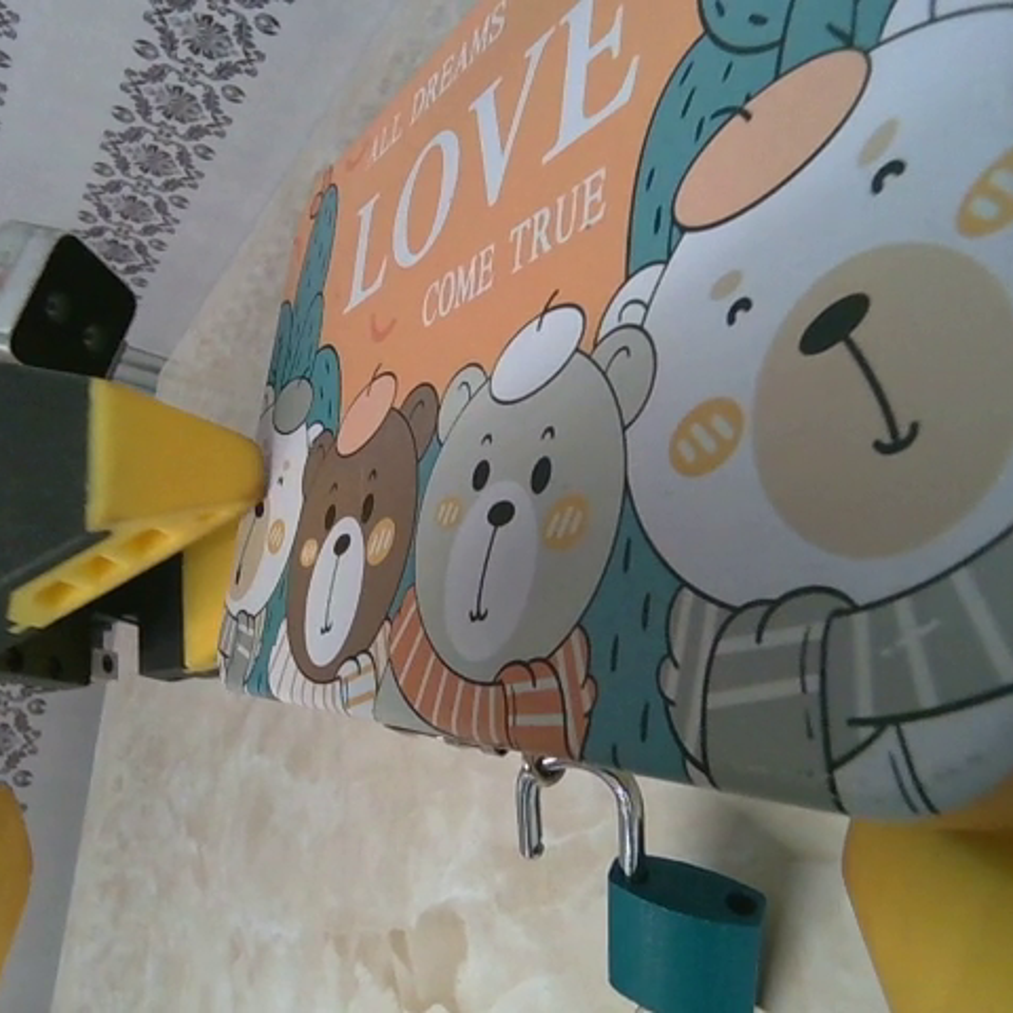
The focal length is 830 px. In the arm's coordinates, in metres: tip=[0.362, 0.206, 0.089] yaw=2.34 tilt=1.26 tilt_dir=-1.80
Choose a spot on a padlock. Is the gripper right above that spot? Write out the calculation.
Padlock: pixel (686, 940)
Going straight down, the gripper lands at: (485, 832)
Offset right in the picture ≈ -0.020 m, ignoring height (the point only appears right of the landing spot because of the viewpoint)
Offset up in the picture ≈ -0.012 m
Picture right, in the arm's axes = (cos(yaw), sin(yaw)) = (cos(2.34), sin(2.34)) = (-0.696, 0.718)
Picture up, in the arm's axes = (-sin(yaw), cos(yaw)) = (-0.718, -0.696)
Move = offset right × picture right + offset up × picture up = -0.020 × (-0.696, 0.718) + (-0.012) × (-0.718, -0.696) = (0.023, -0.006) m
New position = tip + move = (0.362, 0.206) + (0.023, -0.006) = (0.385, 0.200) m
Length of the move = √(0.023² + (-0.006)²) = 0.024 m
Lined up (within 0.02 m)? 0.024 ≥ 0.02, so no
